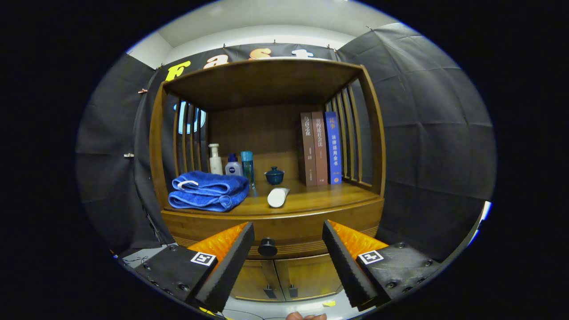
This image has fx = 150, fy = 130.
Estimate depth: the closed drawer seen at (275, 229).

About 10.3 inches.

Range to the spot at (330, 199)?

About 12.6 inches.

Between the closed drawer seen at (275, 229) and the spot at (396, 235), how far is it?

About 34.8 inches.

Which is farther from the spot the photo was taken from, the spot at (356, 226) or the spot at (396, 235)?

The spot at (396, 235).

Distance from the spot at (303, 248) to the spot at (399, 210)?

About 29.6 inches.

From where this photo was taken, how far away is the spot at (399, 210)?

About 25.5 inches.

